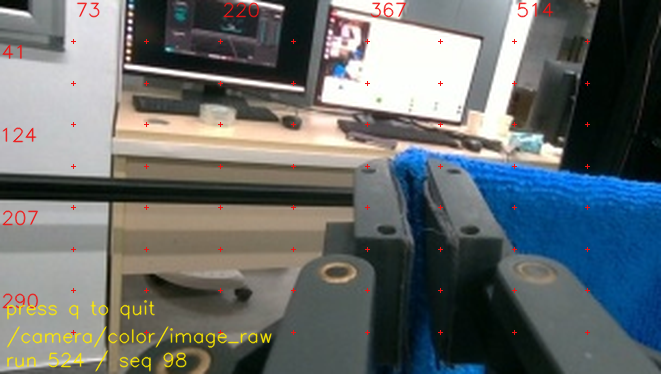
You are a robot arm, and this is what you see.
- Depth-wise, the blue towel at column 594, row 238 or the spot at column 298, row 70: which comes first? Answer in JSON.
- {"result": "blue towel at column 594, row 238"}
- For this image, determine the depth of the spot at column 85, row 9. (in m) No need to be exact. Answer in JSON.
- {"result_m": 1.04}
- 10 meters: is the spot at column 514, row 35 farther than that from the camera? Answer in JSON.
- {"result": false}
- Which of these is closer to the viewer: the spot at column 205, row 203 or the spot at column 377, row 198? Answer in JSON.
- {"result": "spot at column 377, row 198"}
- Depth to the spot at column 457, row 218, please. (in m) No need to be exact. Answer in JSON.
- {"result_m": 0.08}
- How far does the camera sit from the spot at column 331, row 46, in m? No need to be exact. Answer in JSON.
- {"result_m": 1.67}
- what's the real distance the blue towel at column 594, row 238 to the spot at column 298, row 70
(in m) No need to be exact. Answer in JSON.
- {"result_m": 1.60}
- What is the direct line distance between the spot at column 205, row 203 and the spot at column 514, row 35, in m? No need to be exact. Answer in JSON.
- {"result_m": 4.74}
